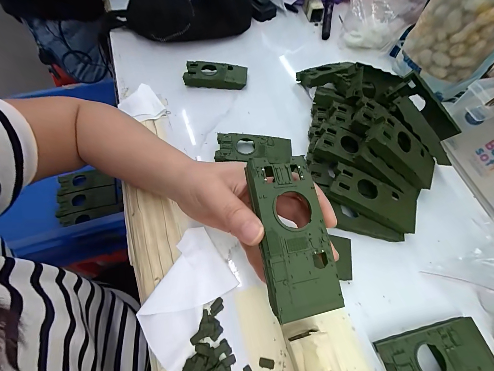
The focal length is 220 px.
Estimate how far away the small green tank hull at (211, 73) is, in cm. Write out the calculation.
Edge pixels: (183, 73), (246, 78)
Real size: about 10.9 cm
Size in the image = sqrt((246 - 183)^2 + (78 - 73)^2) = 63 px
Distance from the camera = focal length * real size / size in the image = 220 * 10.9 / 63 = 38.1 cm
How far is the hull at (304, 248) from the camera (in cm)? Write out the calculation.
Edge pixels: (265, 157), (297, 320)
Real size: about 11.0 cm
Size in the image = sqrt((297 - 265)^2 + (320 - 157)^2) = 166 px
Distance from the camera = focal length * real size / size in the image = 220 * 11.0 / 166 = 14.6 cm
